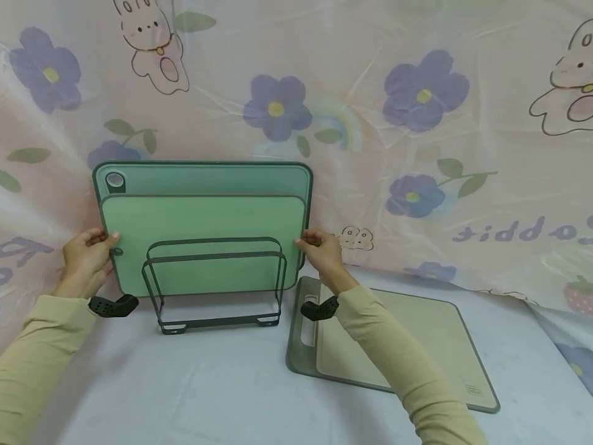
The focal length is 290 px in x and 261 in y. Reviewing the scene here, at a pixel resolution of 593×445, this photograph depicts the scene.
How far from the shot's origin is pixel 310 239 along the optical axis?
1.866 feet

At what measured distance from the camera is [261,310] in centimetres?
59.7

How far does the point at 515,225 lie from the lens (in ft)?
1.92

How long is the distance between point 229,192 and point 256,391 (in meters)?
0.39

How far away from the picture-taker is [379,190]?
56.1cm

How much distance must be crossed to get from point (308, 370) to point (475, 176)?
1.562 feet

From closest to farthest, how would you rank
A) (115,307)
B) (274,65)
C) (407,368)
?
(407,368), (115,307), (274,65)

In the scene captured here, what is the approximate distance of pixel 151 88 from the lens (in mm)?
481

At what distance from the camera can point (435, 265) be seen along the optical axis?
687mm

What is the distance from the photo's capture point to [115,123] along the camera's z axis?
52.2 centimetres

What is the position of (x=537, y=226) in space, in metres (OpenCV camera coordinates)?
(0.451, 0.008, 0.584)

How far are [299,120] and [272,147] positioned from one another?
0.237 feet

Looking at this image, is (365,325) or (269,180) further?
(269,180)

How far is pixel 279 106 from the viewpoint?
477 millimetres

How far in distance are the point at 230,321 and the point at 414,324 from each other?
15.01 inches

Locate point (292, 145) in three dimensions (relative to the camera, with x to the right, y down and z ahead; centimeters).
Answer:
(-0.8, -15.6, 52.9)

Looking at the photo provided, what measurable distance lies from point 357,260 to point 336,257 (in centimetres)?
28.9

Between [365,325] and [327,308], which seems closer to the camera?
[365,325]

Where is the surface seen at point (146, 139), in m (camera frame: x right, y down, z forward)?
(-0.300, -0.184, 0.553)

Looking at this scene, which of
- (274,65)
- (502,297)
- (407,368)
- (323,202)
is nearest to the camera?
(407,368)

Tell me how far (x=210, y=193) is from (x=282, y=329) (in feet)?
1.10

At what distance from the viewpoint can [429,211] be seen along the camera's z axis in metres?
0.58

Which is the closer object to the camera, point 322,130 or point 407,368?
point 407,368
